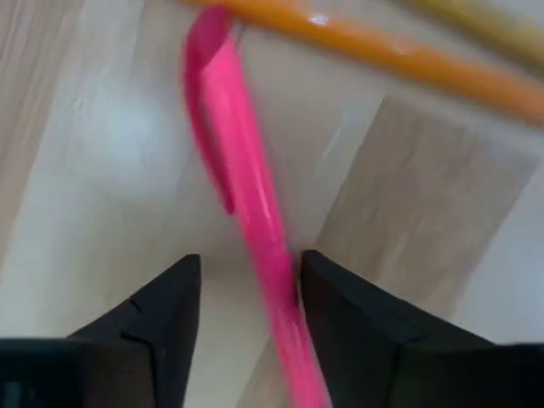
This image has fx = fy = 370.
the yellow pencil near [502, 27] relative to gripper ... Right 5.5cm, then up 6.6cm, then back 0.3cm
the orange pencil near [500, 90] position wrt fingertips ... Right 5.7cm, then up 5.2cm, then back 0.5cm
